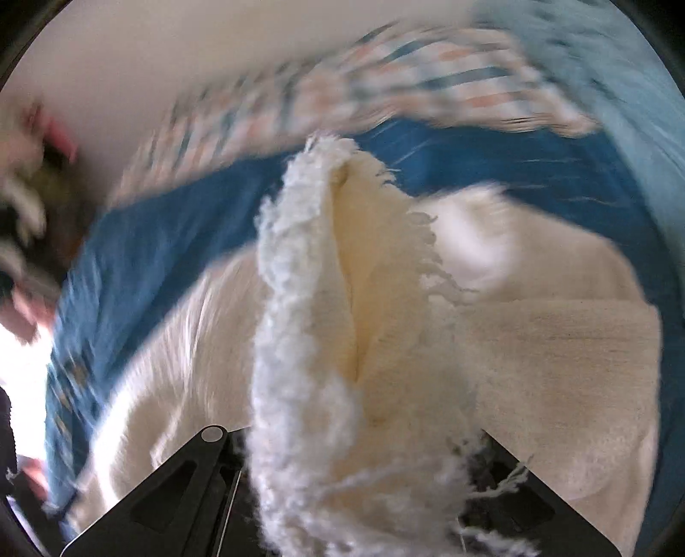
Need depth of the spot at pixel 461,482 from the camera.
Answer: 2.2 inches.
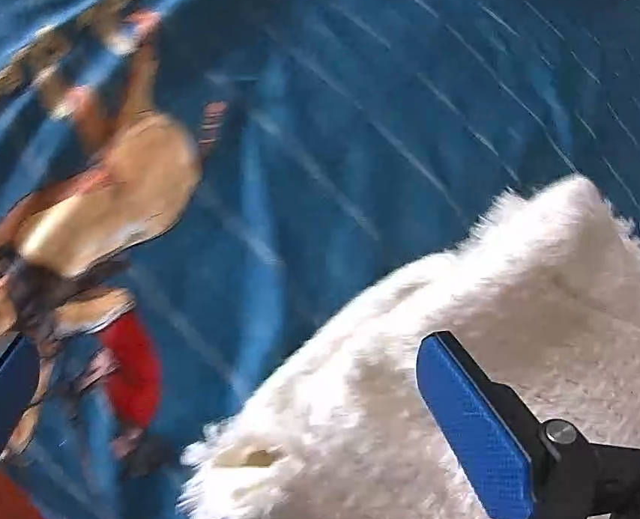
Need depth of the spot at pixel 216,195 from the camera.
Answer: 11.2 inches.
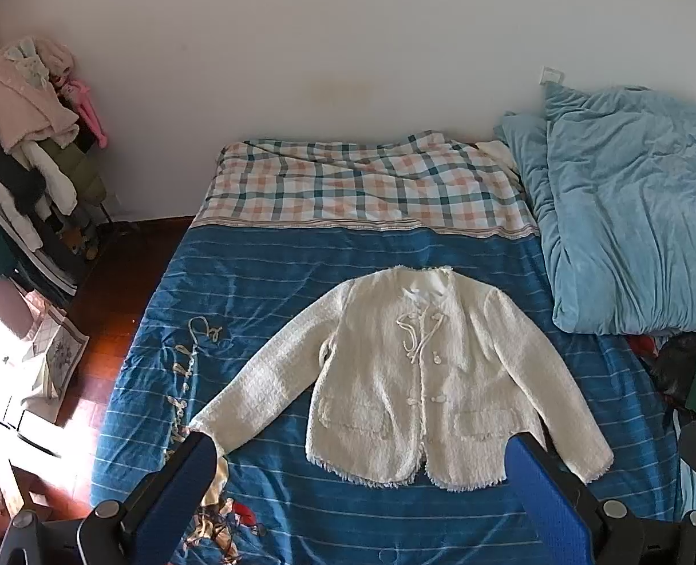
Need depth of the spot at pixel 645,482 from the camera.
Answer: 18.1 inches.
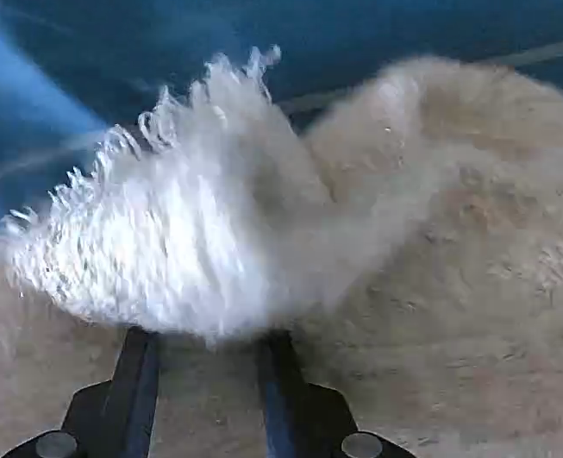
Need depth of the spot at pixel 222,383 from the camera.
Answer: 4.5 inches.
